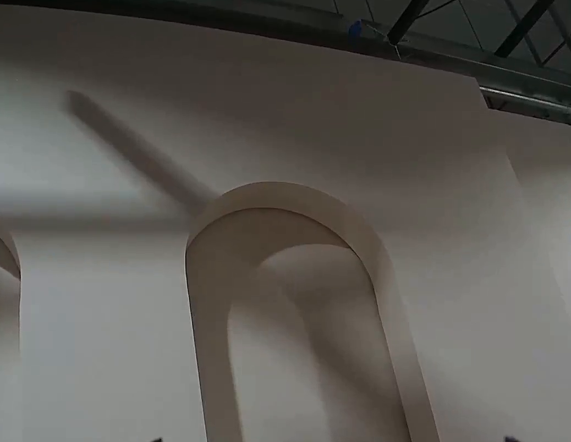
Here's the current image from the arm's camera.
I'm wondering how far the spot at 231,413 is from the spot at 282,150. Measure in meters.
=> 1.04 m
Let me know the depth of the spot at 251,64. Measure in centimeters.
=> 239 cm
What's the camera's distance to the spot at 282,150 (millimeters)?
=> 2186 mm
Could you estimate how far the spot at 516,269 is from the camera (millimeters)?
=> 2290 mm
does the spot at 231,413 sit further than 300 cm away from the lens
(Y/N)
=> N
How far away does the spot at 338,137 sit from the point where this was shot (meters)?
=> 2.33 m
